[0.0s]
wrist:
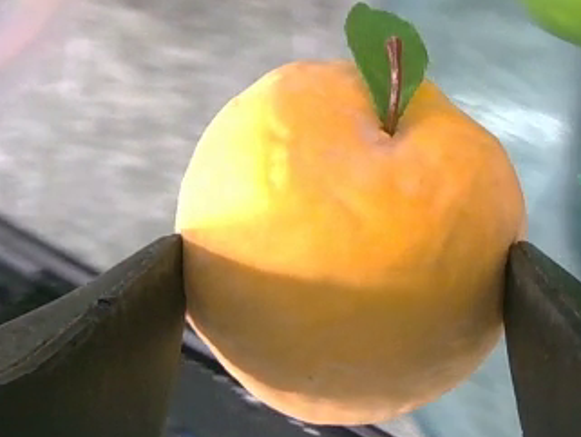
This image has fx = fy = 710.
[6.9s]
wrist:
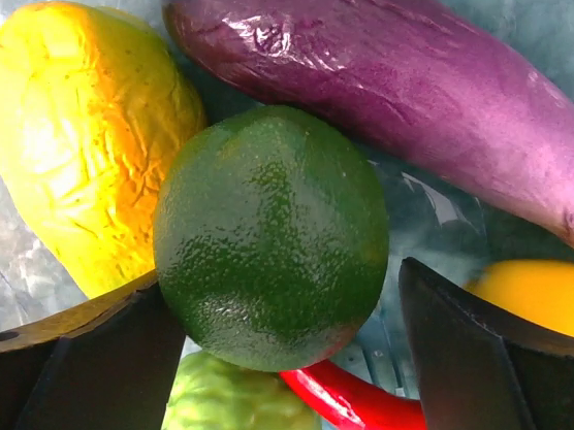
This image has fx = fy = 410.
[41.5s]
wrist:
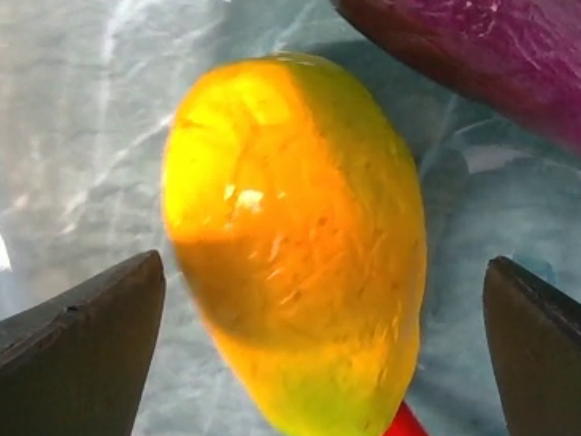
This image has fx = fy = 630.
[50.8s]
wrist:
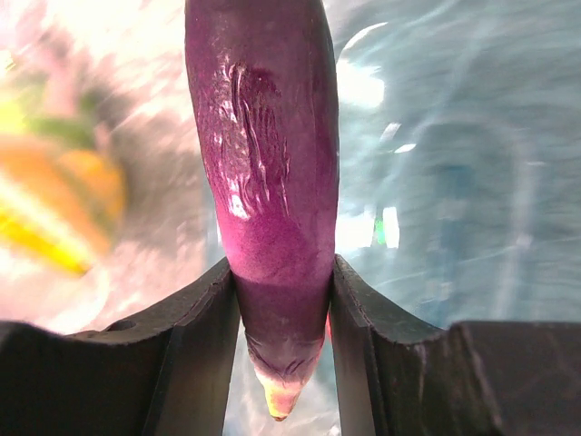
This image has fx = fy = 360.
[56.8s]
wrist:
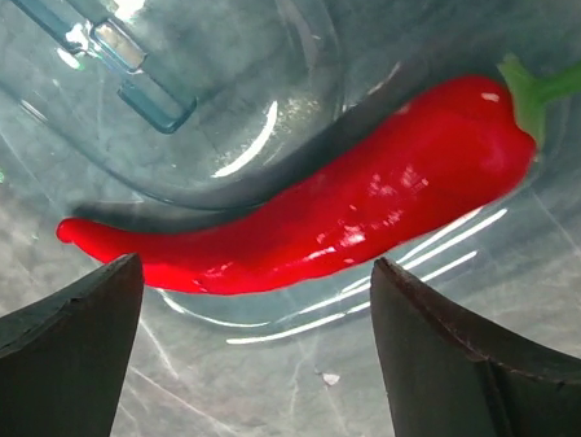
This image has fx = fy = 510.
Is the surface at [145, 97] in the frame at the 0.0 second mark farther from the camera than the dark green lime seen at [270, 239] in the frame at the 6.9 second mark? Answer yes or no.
yes

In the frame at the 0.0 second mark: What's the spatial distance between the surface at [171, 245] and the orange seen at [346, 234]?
approximately 1.4 in

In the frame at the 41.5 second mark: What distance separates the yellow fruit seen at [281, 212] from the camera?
approximately 5.0 in

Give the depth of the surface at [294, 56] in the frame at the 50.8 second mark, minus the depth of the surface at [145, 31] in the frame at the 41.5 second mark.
-4.0 in

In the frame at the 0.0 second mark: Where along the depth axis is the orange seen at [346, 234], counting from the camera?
approximately 4.9 in

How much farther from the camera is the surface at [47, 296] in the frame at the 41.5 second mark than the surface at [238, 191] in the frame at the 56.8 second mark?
3.2 in

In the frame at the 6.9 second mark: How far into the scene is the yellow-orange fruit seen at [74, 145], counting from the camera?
approximately 4.3 in

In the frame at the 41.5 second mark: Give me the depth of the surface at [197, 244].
approximately 5.3 in

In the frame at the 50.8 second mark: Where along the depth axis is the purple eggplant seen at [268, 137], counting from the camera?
approximately 3.8 in

